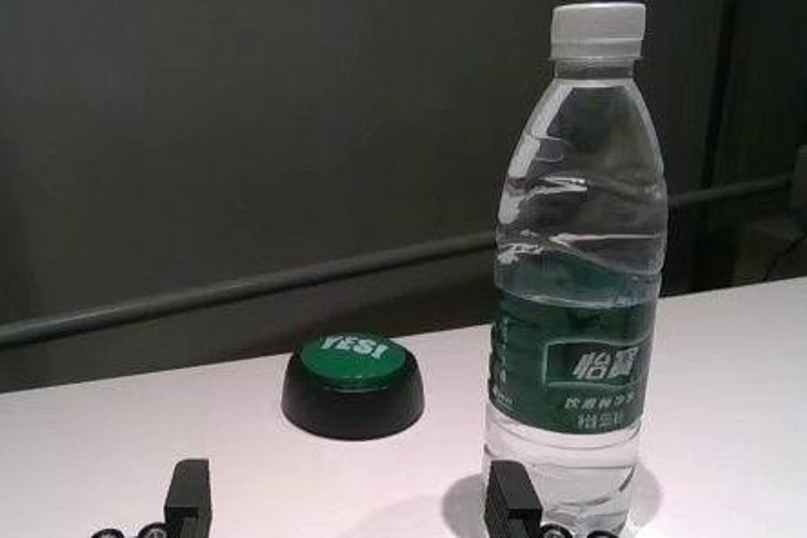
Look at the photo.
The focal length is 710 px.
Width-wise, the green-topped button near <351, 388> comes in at 7.9cm.
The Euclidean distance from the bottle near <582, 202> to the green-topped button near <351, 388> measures 17.3cm.
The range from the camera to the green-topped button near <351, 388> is 39.3cm.
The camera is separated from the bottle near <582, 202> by 26.7cm.
